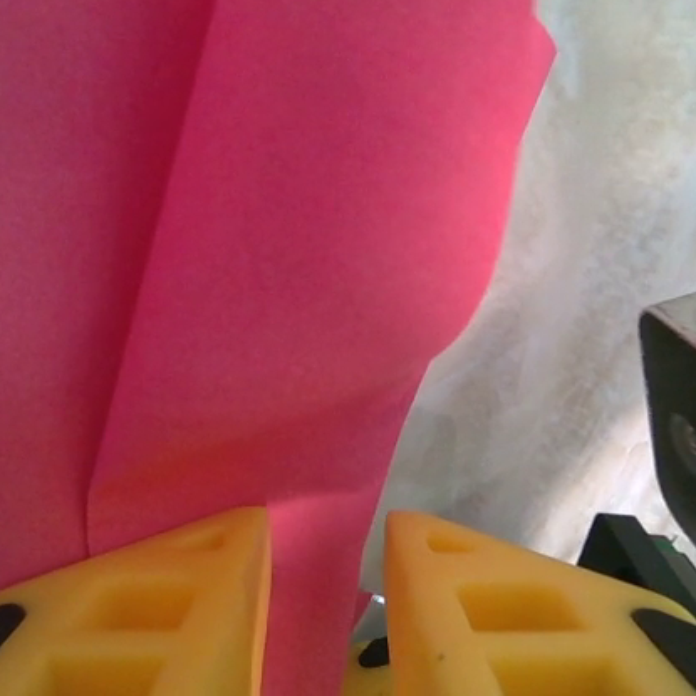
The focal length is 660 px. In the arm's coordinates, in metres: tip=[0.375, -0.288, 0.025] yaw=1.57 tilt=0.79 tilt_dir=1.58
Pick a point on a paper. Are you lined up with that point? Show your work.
Paper: at (133, 193)
Going straight down, the gripper lands at: (307, 524)
Gap right in the image ≈ -0.020 m
Gap up in the image ≈ 0.053 m
Image right, in the arm's axes = (cos(yaw), sin(yaw)) = (cos(1.57), sin(1.57)) = (0.001, 1.000)
Image up, in the arm's axes = (-sin(yaw), cos(yaw)) = (-1.000, 0.001)
Move = gap right × image right + gap up × image up = -0.020 × (0.001, 1.000) + 0.053 × (-1.000, 0.001) = (-0.053, -0.020) m
Goal = tip + move = (0.375, -0.288) + (-0.053, -0.020) = (0.322, -0.308) m
Length of the move = √((-0.053)² + (-0.020)²) = 0.057 m
Lined up (within 0.02 m)? 0.057 ≥ 0.02, so no
